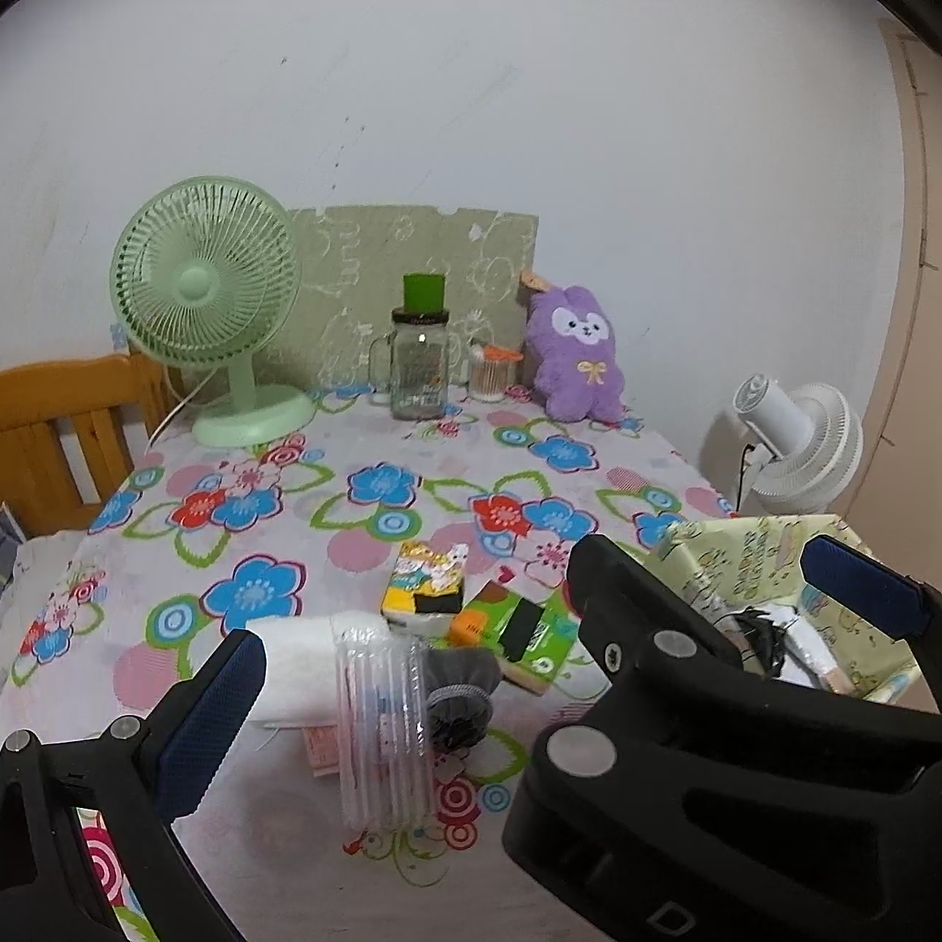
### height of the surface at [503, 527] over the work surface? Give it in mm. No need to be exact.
0 millimeters.

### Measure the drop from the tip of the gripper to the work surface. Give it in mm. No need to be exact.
137 millimeters.

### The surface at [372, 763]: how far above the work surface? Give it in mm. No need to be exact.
36 millimeters.

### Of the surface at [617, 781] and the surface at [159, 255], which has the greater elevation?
The surface at [159, 255].

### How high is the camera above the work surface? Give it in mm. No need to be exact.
240 millimeters.

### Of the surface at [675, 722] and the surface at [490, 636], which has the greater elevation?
The surface at [675, 722].

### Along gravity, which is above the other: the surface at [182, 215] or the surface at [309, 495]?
The surface at [182, 215].

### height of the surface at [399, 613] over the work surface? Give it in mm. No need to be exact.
21 millimeters.

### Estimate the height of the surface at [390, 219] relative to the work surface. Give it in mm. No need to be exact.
261 millimeters.

